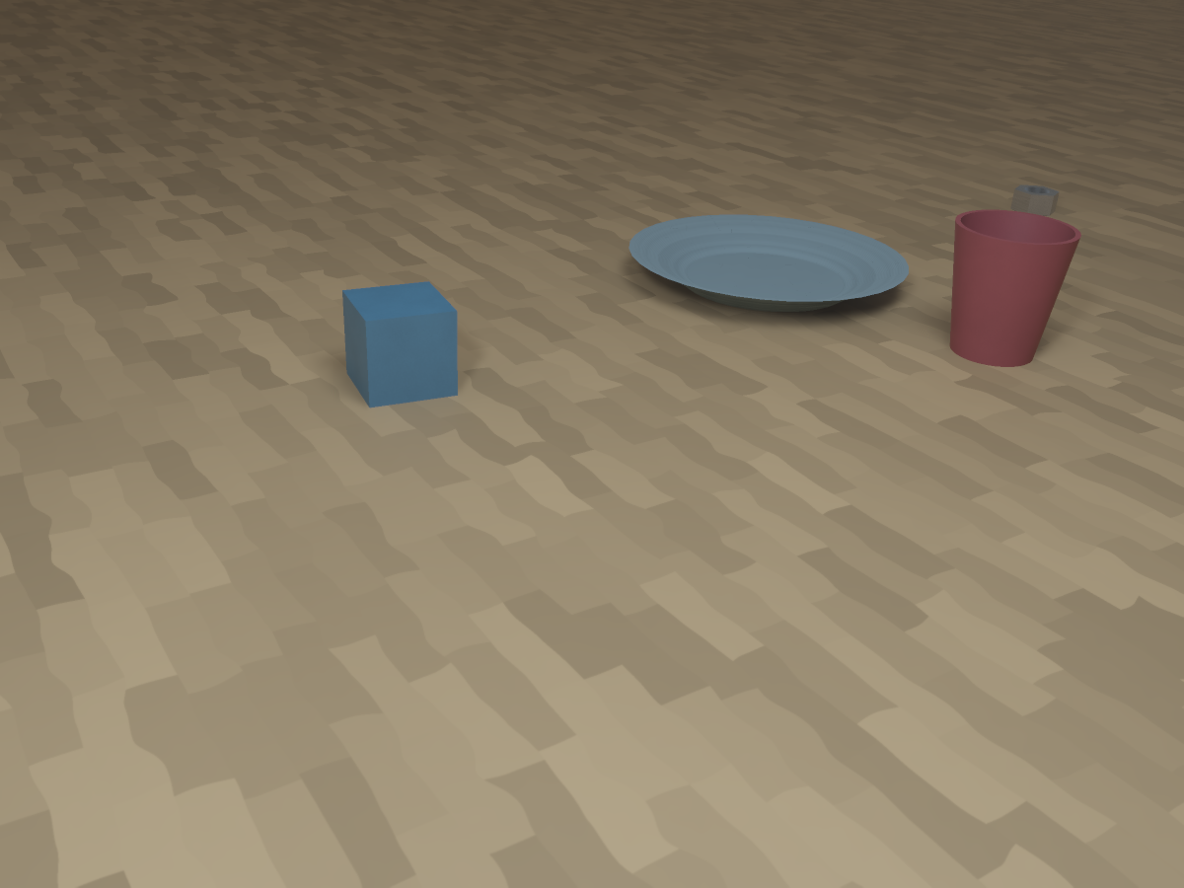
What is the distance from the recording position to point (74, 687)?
393 mm

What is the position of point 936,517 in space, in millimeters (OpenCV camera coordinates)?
(151, 32, 520)

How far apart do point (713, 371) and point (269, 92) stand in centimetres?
84.1

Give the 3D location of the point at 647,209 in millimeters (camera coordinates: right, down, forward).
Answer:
(44, -186, 942)

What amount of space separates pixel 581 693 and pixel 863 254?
1.644ft

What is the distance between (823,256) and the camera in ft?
2.711

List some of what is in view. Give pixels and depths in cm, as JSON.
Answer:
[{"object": "plate", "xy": [768, 260], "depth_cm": 82.3}, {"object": "cube", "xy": [401, 343], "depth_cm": 58.6}]

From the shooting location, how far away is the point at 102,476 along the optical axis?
52.0 cm

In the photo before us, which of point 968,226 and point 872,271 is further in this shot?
point 872,271

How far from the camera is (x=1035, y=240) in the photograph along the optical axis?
691 mm

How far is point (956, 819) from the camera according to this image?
1.168ft

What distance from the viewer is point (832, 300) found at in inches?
27.83

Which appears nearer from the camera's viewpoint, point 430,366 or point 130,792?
point 130,792

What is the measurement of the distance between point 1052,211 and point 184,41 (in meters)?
1.148

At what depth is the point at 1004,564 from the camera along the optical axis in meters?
0.487

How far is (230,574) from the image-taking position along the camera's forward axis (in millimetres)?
456

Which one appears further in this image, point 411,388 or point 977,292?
point 977,292

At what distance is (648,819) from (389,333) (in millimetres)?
306
